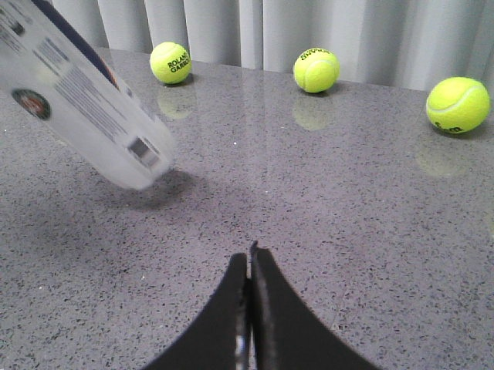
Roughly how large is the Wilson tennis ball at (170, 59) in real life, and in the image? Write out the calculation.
Physical size ~ 6.7 cm
Edge pixels: (170, 42), (170, 83)
Size in pixels = 83 - 42 = 41 px
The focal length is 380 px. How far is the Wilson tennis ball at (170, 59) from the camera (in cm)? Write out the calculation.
Depth = focal length * physical size / size in pixels = 380 * 6.7 / 41 = 62.1 cm
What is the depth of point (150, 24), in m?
0.782
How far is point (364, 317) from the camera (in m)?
0.268
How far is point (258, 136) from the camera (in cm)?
49.4
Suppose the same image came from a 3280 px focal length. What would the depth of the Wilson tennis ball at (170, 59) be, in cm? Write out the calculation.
Depth = focal length * physical size / size in pixels = 3280 * 6.7 / 41 = 536.0 cm
